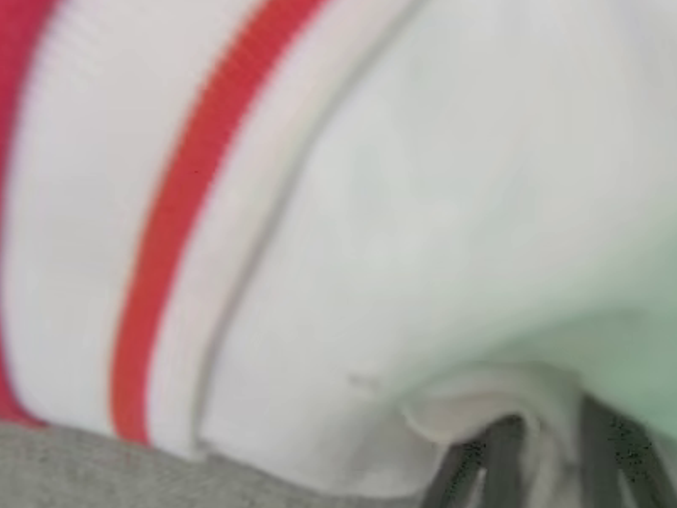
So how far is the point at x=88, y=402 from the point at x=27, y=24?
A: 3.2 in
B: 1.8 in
B
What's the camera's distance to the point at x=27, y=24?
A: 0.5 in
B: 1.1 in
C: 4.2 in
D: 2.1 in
C
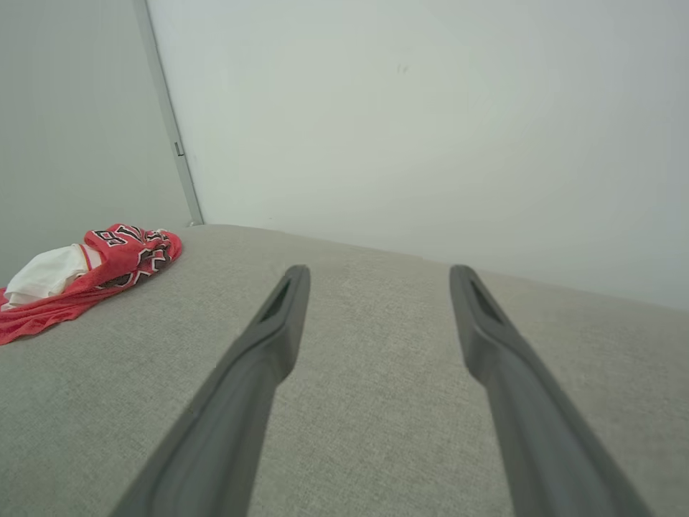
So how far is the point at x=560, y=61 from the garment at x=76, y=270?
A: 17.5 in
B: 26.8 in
B
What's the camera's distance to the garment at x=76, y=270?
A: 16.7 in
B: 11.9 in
A
